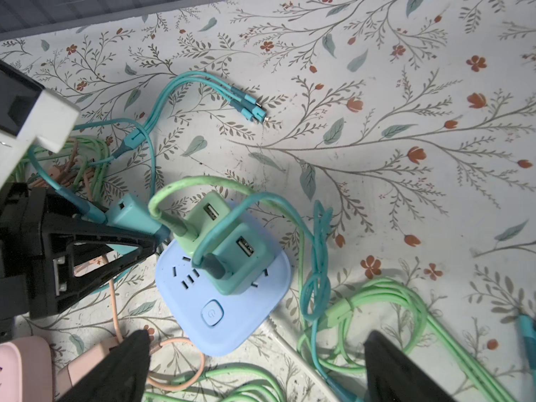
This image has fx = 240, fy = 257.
Taking error as where the robot ended minus where it should be, in image x increasing rightward: if it should be at the blue socket located at x=224, y=316 but ended at the teal charger located at x=128, y=217, is the error negative or positive?
=> negative
To place a caption next to the teal charger located at x=128, y=217 inside the gap between the teal charger located at x=128, y=217 and the gripper, should it sit to the left or right of the teal charger located at x=128, y=217?
=> right
